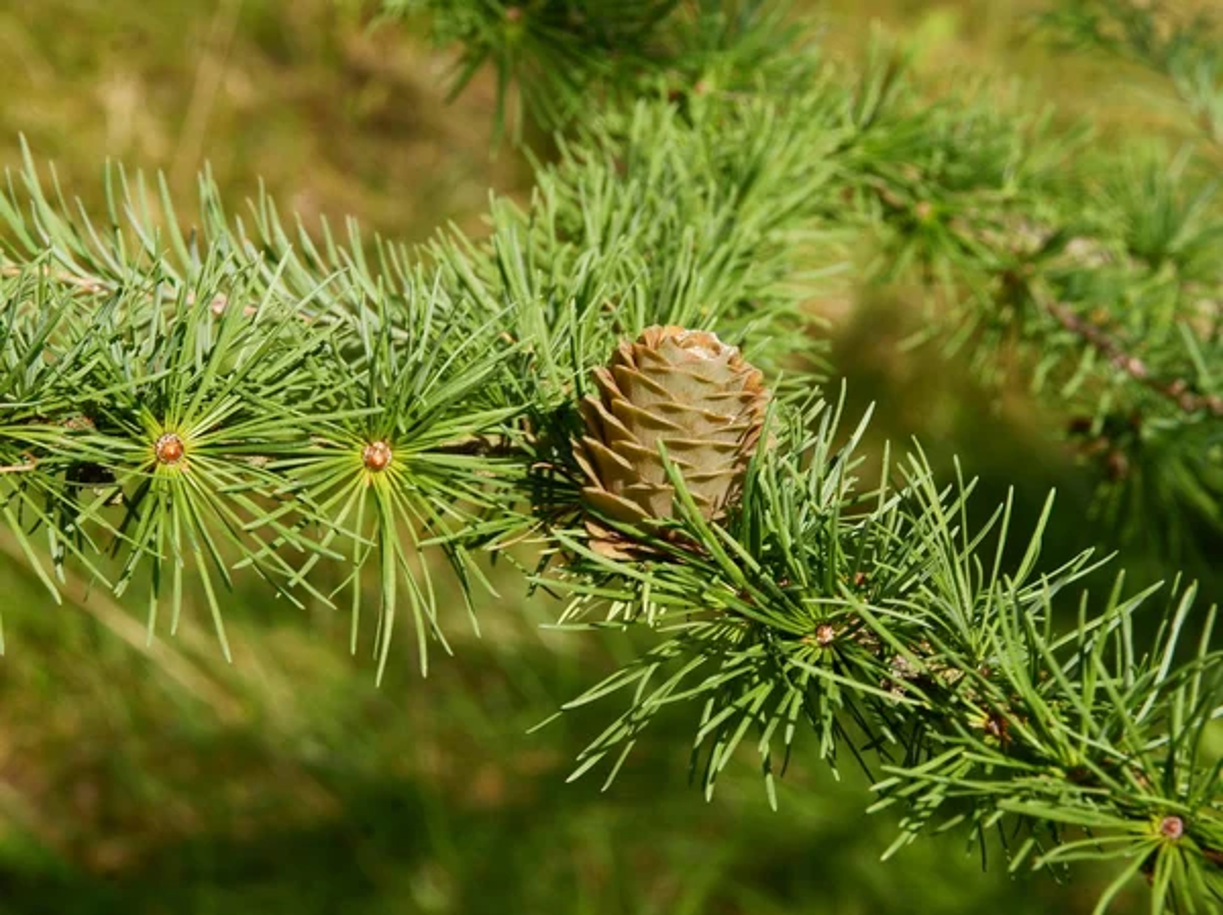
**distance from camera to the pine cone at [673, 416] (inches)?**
~9.5 inches

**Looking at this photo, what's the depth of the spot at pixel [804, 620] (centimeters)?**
~23.5 centimeters

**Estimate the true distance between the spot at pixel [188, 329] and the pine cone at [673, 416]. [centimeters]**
~6.4 centimeters

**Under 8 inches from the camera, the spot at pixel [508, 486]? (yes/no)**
No

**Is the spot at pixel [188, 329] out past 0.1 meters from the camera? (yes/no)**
Yes

